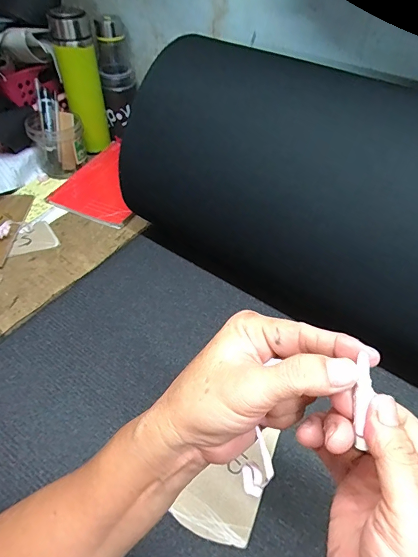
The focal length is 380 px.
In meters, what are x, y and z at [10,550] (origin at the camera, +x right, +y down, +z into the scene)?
(-0.120, 0.165, 0.233)

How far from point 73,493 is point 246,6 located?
22.96 inches

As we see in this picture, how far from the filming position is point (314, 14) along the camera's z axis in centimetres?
47.1

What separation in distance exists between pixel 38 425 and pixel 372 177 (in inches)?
20.59

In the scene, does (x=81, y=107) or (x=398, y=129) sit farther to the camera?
(x=81, y=107)

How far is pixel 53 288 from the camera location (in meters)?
0.511

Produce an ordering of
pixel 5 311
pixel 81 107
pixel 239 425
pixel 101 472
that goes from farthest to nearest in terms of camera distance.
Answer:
pixel 81 107
pixel 5 311
pixel 101 472
pixel 239 425

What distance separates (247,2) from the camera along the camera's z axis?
0.503 meters

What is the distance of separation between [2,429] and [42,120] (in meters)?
0.498

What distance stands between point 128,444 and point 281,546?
0.205m

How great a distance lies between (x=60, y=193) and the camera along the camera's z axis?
2.124 feet

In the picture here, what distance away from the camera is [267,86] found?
0.438 metres

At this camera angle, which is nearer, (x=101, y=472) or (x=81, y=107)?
(x=101, y=472)

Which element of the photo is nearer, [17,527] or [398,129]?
[17,527]

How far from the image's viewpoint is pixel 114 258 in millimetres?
558

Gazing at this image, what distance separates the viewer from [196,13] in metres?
0.562

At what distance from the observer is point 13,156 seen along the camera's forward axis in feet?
2.164

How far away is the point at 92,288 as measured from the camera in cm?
51.5

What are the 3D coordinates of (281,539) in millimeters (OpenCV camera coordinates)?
(62, 224, 329)

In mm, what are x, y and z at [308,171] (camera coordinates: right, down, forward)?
(137, -147, 519)

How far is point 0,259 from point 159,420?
446 millimetres

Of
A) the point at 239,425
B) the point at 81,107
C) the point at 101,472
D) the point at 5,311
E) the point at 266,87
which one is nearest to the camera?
the point at 239,425

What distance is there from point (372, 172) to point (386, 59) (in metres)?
0.143
